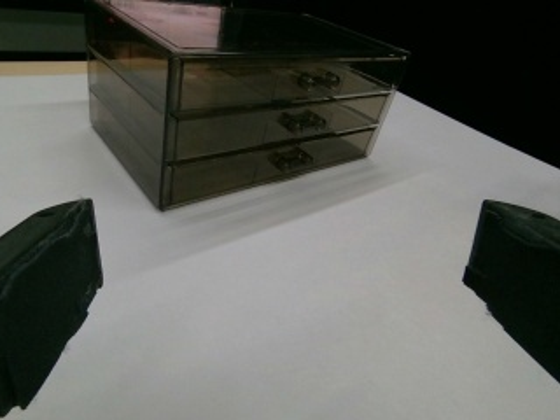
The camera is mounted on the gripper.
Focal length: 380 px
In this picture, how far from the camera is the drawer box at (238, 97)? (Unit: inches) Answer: 9 inches
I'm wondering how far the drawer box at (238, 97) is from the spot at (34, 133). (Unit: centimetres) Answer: 19 centimetres
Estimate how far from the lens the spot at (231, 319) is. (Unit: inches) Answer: 8 inches
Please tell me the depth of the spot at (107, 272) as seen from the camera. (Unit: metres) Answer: 0.21 metres
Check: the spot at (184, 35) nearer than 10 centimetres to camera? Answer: Nope
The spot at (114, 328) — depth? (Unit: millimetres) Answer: 180 millimetres
